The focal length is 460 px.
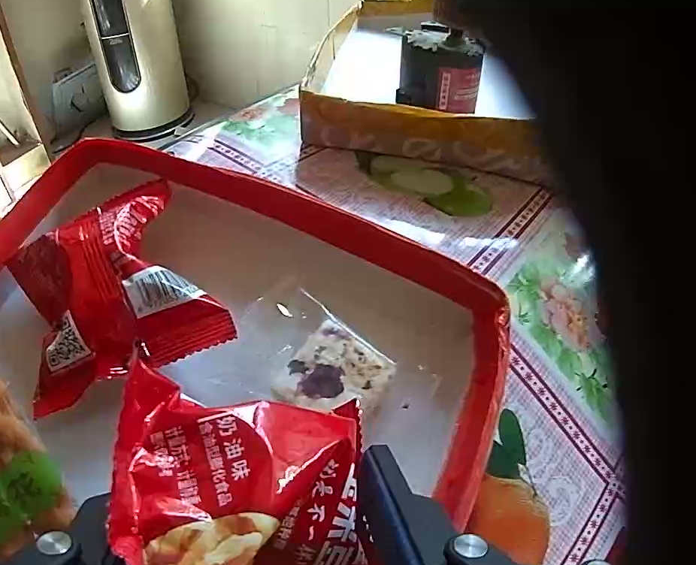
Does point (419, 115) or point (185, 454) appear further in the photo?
point (419, 115)

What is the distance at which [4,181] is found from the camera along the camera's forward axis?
124.6 cm

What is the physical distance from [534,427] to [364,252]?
0.104 m

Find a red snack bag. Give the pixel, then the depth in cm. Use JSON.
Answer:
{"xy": [243, 484], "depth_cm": 7.8}

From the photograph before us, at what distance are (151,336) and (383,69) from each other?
1.001 ft

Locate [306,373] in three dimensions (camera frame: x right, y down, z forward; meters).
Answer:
(-0.013, 0.030, 0.148)

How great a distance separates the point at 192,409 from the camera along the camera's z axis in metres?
0.083

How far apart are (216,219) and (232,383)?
0.234 ft

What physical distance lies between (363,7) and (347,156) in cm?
28.1

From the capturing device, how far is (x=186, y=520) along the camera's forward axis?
0.233 feet

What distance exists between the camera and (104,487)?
13.0 centimetres

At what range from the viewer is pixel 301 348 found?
0.154 metres

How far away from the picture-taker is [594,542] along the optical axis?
159 mm

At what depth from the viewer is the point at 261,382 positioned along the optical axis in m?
0.150

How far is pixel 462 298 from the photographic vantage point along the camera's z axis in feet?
0.576

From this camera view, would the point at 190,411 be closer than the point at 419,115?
Yes

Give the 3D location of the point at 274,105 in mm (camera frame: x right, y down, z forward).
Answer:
(-47, -127, 311)

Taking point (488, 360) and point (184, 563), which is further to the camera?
point (488, 360)
